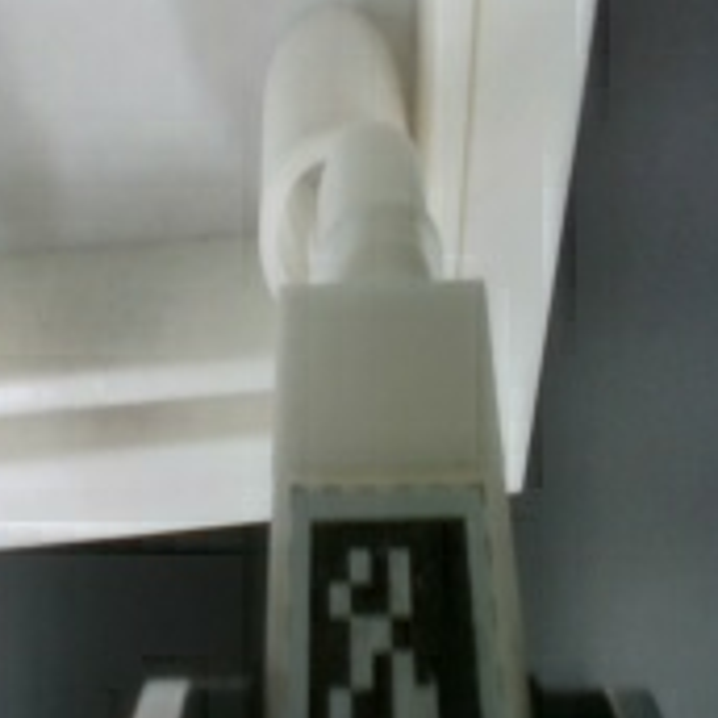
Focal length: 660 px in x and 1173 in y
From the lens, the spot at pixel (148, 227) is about 17.0 cm away.
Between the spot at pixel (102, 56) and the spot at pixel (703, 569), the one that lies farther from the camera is the spot at pixel (703, 569).
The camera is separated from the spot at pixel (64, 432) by 16.2 cm.
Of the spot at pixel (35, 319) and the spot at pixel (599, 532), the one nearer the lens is the spot at pixel (35, 319).
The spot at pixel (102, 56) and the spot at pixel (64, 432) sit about 5.2 cm from each other.
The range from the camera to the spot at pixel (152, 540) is 22.7 cm.
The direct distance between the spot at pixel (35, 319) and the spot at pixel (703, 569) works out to 23.6 cm.
